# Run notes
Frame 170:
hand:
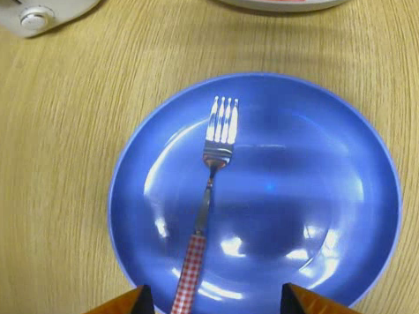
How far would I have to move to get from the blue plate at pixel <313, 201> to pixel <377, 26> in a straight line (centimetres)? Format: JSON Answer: {"value_cm": 19.6}
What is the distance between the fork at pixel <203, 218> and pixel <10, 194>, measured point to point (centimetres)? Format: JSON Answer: {"value_cm": 21.2}
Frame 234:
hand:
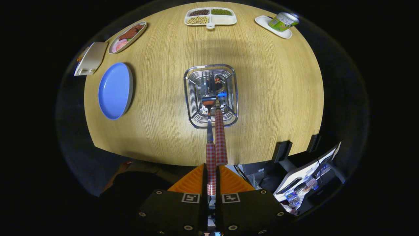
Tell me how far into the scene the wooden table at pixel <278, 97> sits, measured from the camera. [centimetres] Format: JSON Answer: {"value_cm": 23.2}
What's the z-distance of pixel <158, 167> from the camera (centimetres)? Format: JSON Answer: {"value_cm": 30.1}
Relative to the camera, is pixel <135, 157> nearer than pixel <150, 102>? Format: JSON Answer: {"value": false}
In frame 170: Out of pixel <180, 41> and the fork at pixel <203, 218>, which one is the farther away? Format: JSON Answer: {"value": "pixel <180, 41>"}
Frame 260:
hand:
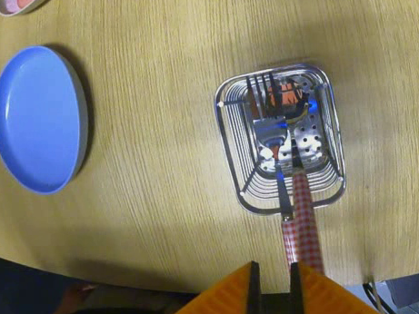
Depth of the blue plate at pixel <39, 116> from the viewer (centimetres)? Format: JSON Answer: {"value_cm": 35.5}
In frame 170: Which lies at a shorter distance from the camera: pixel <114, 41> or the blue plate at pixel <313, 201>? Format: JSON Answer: {"value": "blue plate at pixel <313, 201>"}
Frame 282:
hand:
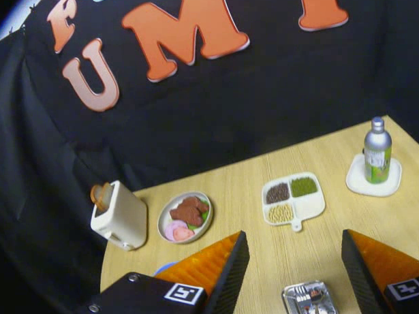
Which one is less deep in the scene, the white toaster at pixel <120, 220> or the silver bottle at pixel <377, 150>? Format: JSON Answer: {"value": "silver bottle"}
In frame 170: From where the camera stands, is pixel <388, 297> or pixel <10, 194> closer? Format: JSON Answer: {"value": "pixel <388, 297>"}
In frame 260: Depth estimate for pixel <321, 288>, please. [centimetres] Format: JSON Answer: {"value_cm": 10.5}
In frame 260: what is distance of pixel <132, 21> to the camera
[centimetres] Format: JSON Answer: {"value_cm": 29.3}
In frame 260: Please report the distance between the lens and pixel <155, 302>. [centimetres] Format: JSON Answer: {"value_cm": 36.4}
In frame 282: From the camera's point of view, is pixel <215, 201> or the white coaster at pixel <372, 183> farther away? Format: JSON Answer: {"value": "pixel <215, 201>"}
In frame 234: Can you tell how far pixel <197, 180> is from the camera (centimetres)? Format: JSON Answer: {"value_cm": 8.9}
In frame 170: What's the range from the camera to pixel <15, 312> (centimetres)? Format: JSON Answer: {"value_cm": 24.3}
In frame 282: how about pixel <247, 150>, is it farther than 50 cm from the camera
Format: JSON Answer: {"value": true}
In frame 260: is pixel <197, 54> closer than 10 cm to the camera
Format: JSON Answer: {"value": false}
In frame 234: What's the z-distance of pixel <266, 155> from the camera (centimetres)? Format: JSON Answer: {"value_cm": 28.2}
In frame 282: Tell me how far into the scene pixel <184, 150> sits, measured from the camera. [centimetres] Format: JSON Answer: {"value_cm": 90.9}
